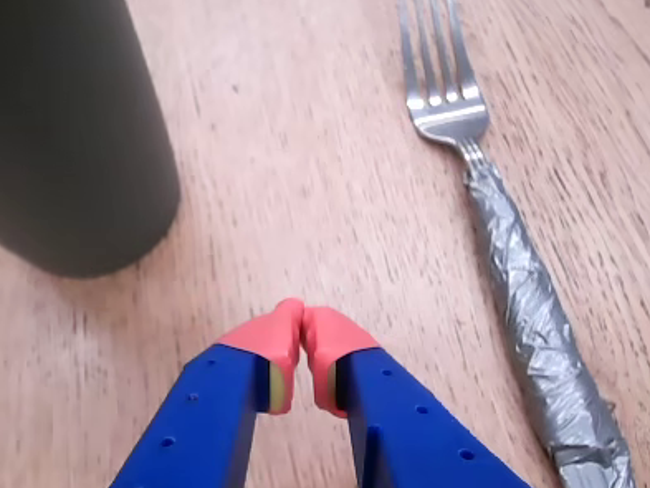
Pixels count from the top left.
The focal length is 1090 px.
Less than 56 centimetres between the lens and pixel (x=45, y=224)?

Yep.

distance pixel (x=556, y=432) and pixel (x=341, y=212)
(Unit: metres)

0.089 metres.

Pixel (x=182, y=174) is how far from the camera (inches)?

12.3 inches.

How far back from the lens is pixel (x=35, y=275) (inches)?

11.4 inches.

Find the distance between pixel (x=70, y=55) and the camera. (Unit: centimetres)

18.9 centimetres.

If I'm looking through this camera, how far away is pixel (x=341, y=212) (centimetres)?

30.1 centimetres.

